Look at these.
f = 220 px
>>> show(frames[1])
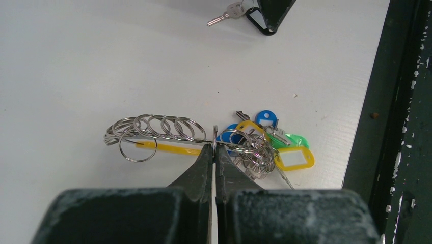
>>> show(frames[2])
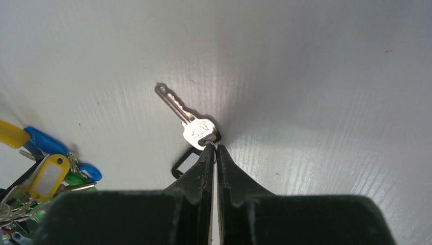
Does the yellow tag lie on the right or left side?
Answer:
Left
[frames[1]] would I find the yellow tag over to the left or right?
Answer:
Right
